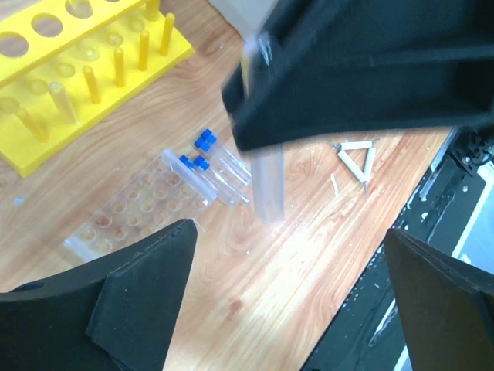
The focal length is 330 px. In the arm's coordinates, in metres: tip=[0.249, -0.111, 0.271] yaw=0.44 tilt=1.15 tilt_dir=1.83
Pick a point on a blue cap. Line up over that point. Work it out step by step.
Blue cap: pixel (198, 161)
Going straight down, the gripper lands at: (204, 253)
Gap right in the image ≈ -0.018 m
Gap up in the image ≈ 0.105 m
Image right, in the arm's axes = (cos(yaw), sin(yaw)) = (cos(0.44), sin(0.44)) = (0.905, 0.426)
Image up, in the arm's axes = (-sin(yaw), cos(yaw)) = (-0.426, 0.905)
Move = gap right * image right + gap up * image up = -0.018 * (0.905, 0.426) + 0.105 * (-0.426, 0.905) = (-0.061, 0.087) m
Goal = tip + move = (0.249, -0.111) + (-0.061, 0.087) = (0.188, -0.024) m
Length of the move = sqrt((-0.061)^2 + 0.087^2) = 0.106 m
Lined up before the move (within 0.02 m)? 0.106 >= 0.02, so no
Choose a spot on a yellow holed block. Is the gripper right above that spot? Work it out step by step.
Yellow holed block: pixel (21, 63)
Going straight down, the gripper lands at: (204, 253)
Gap right in the image ≈ -0.171 m
Gap up in the image ≈ 0.138 m
Image right, in the arm's axes = (cos(yaw), sin(yaw)) = (cos(0.44), sin(0.44)) = (0.905, 0.426)
Image up, in the arm's axes = (-sin(yaw), cos(yaw)) = (-0.426, 0.905)
Move = gap right * image right + gap up * image up = -0.171 * (0.905, 0.426) + 0.138 * (-0.426, 0.905) = (-0.214, 0.052) m
Goal = tip + move = (0.249, -0.111) + (-0.214, 0.052) = (0.035, -0.059) m
Length of the move = sqrt((-0.214)^2 + 0.052^2) = 0.220 m
Lined up (within 0.02 m)? 0.220 >= 0.02, so no
